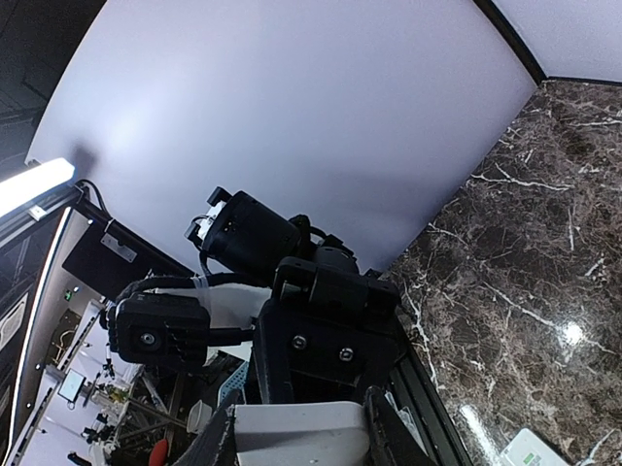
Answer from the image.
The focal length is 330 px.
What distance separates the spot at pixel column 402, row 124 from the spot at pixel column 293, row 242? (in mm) 596
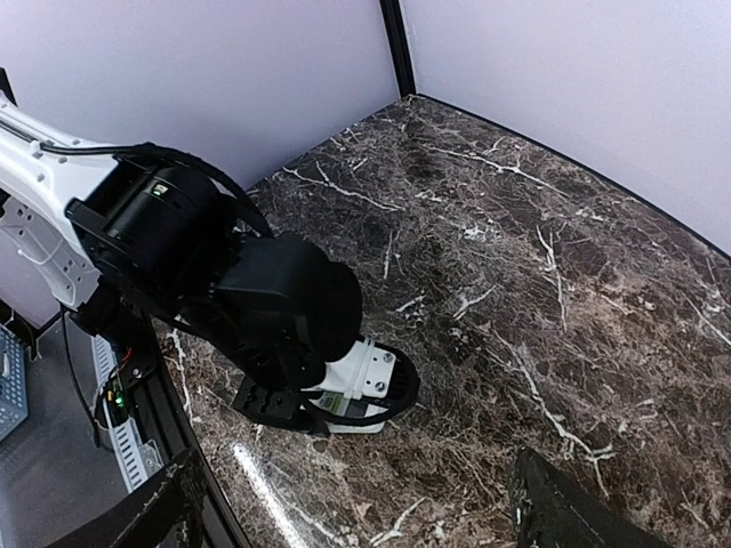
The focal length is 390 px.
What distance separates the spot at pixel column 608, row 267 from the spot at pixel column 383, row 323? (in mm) 309
